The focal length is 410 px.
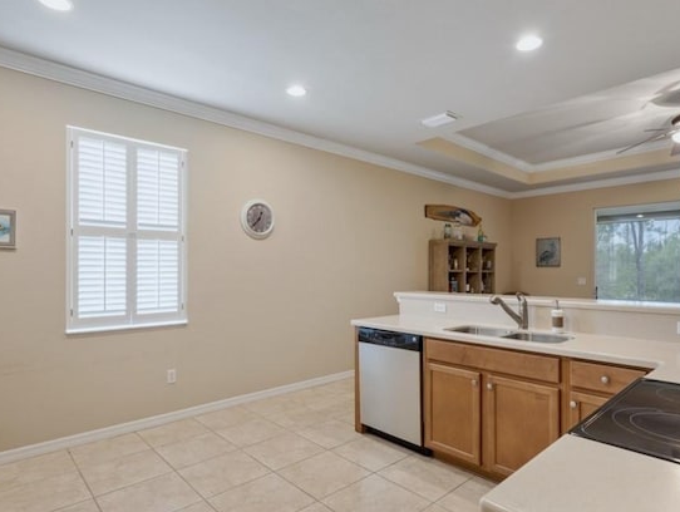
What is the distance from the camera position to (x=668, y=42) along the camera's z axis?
8.72ft

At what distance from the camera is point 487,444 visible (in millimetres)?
2425

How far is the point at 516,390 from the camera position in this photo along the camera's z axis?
230cm

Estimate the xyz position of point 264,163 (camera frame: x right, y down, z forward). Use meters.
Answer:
(-0.77, -0.94, 4.20)

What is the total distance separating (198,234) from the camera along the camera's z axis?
372 centimetres

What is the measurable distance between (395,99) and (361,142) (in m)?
1.22

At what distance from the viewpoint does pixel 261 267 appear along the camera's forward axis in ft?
13.6

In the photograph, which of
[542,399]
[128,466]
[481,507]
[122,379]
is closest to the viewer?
[481,507]

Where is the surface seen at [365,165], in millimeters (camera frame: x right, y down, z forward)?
(330, -1146, 5181)

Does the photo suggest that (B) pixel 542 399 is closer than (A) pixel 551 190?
Yes

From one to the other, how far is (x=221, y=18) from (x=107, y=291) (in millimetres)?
2176

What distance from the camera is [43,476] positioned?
2.56 meters

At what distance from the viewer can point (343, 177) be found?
16.1 ft

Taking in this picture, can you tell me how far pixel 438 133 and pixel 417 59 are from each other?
5.35ft

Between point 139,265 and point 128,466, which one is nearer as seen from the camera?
point 128,466

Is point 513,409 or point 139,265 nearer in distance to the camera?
point 513,409

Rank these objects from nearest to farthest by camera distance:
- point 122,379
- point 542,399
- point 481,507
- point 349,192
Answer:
1. point 481,507
2. point 542,399
3. point 122,379
4. point 349,192

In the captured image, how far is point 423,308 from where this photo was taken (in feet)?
11.6

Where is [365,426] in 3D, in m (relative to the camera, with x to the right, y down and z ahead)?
(0.21, 1.35, 3.17)

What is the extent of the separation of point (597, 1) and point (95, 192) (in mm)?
3568

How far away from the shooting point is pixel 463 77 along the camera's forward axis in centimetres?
318

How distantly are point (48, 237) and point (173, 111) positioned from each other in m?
1.45

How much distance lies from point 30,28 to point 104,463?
112 inches
